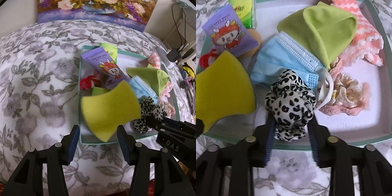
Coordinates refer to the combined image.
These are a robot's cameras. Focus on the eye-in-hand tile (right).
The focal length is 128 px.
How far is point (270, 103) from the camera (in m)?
0.12
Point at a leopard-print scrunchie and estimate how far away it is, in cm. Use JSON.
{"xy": [289, 105], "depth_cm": 10.1}
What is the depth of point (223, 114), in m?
0.12
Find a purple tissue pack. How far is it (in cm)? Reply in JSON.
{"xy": [227, 32], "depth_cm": 15.2}
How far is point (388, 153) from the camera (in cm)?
13.0
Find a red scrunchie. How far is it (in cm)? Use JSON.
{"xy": [207, 59], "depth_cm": 16.5}
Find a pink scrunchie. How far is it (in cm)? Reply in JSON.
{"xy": [346, 95], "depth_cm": 11.5}
